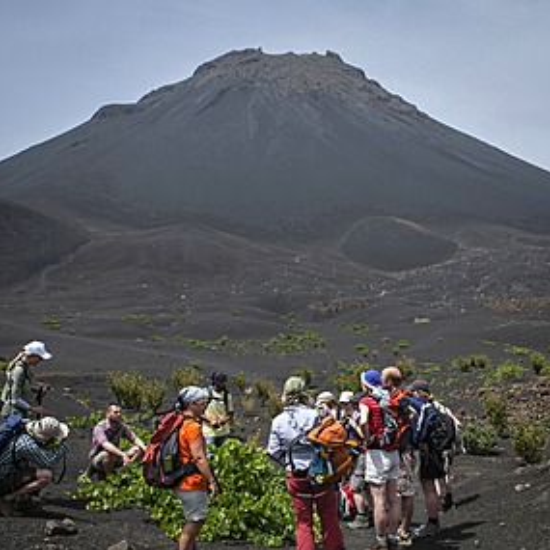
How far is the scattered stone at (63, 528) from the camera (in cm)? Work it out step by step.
Edge pixels: (43, 528), (77, 527)
Physical size ≈ 26.3 cm
Size in the image = √((77 − 43)² + (528 − 527)²) = 34 px
Focal length ≈ 750 px
Distance = focal length × physical size ÷ size in the image = 750 × 26.3 ÷ 34 = 580.1 cm
